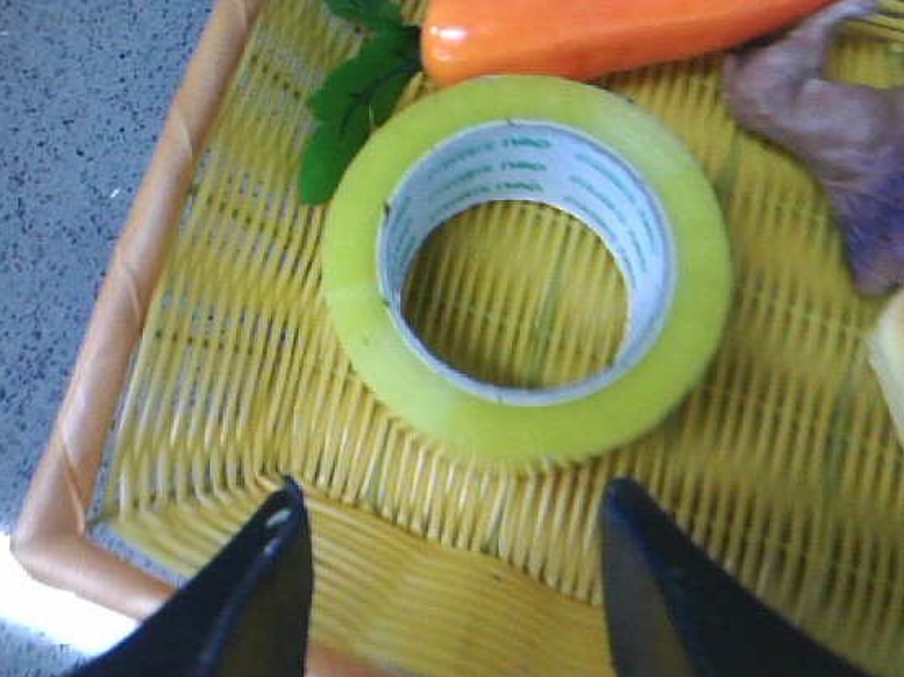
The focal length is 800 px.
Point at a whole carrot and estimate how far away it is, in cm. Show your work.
Location: (622, 22)
Edges: (422, 32), (819, 9)
Span in the image = √((819 − 422)² + (32 − 9)²) = 398 px
Actual span ≈ 12.9 cm
Depth = focal length × actual span / span in the image = 800 × 12.9 / 398 = 25.9 cm
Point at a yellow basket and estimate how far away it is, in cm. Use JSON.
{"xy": [132, 292], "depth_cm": 21.4}
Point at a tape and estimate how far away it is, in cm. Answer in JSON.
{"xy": [527, 268], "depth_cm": 27.6}
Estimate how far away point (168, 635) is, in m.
0.078
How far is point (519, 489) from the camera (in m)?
0.251
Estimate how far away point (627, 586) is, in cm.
9.7
